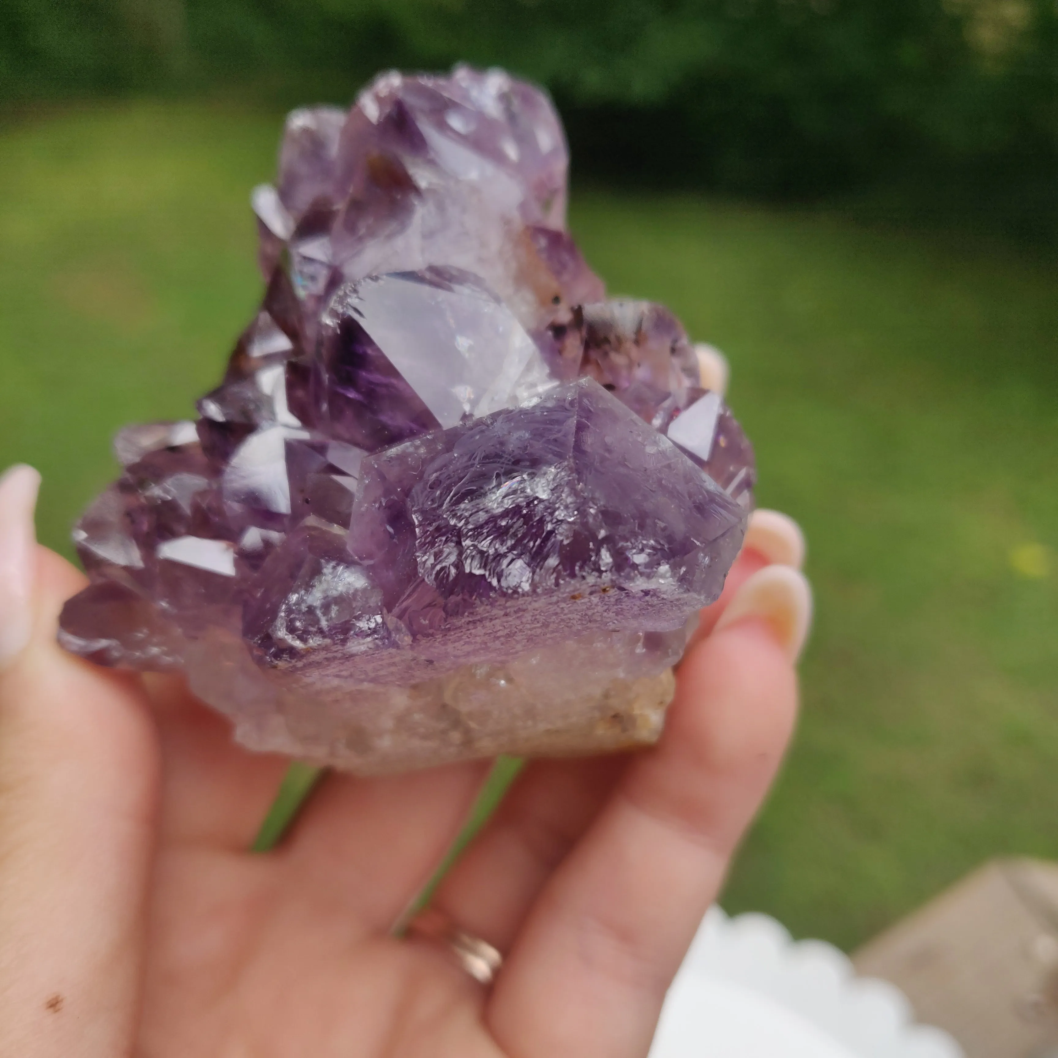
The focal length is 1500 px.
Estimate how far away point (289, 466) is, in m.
0.176
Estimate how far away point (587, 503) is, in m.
0.156
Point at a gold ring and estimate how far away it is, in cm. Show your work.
Pixel: (457, 944)
Opposite edges: (416, 915), (497, 972)
Apparent size = √((497 − 416)² + (972 − 915)²) = 99 px
Physical size ≈ 1.4 cm
Distance = focal length × physical size / apparent size = 1500 × 1.4 / 99 = 21.2 cm
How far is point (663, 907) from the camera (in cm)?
19.8
